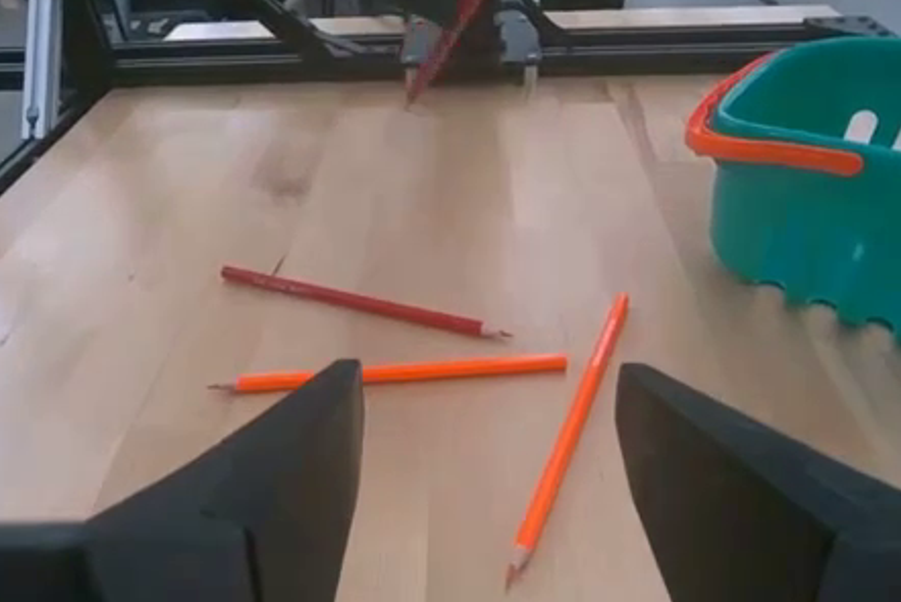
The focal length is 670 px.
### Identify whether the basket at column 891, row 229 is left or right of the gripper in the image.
Right.

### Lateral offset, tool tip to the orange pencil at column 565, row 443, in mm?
Right 48 millimetres.

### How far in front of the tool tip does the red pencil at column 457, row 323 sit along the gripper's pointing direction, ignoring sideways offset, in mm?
227 millimetres.

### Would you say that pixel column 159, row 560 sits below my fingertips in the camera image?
Yes.

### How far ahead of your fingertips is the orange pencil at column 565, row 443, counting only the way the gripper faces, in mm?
151 millimetres.

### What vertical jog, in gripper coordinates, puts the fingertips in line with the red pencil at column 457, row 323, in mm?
Down 80 millimetres.

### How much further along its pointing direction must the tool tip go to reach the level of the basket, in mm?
184 millimetres.

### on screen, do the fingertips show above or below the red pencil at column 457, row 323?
Below.

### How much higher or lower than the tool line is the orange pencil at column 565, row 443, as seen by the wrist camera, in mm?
Down 104 millimetres.

